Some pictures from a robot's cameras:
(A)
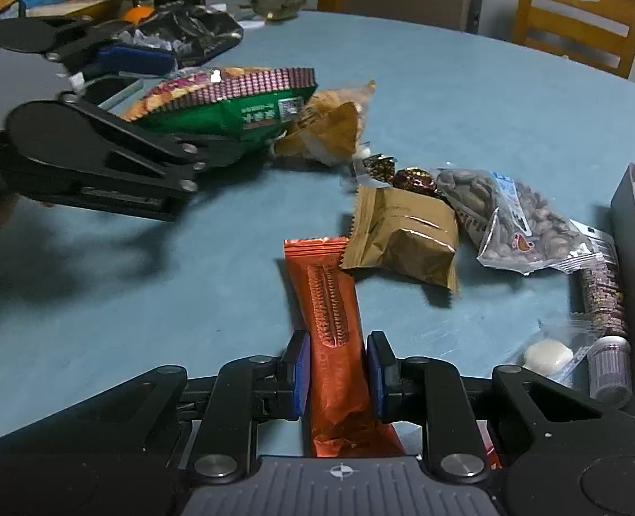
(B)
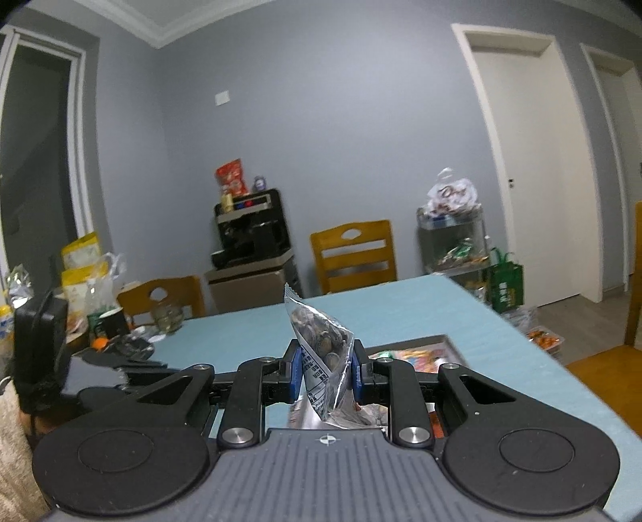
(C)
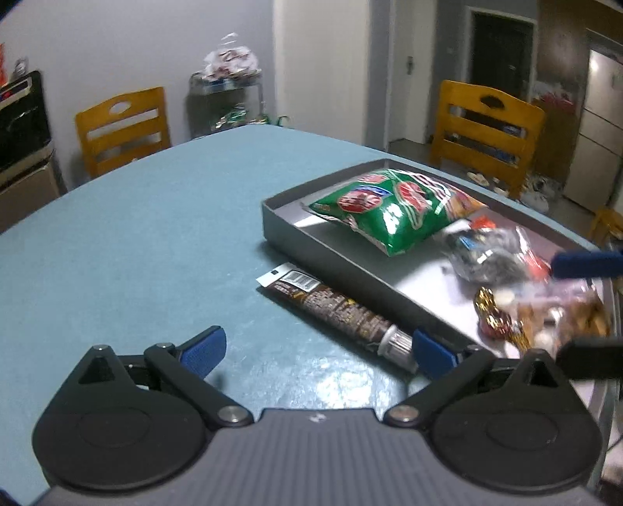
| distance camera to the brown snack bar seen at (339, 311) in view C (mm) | 184 |
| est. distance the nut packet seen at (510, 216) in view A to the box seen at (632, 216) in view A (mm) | 82 |
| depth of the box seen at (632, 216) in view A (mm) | 192 |
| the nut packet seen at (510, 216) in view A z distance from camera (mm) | 205 |
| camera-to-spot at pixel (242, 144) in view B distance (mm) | 1619 |
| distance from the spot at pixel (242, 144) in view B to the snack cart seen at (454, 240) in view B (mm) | 1350 |
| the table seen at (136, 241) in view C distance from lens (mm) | 275 |
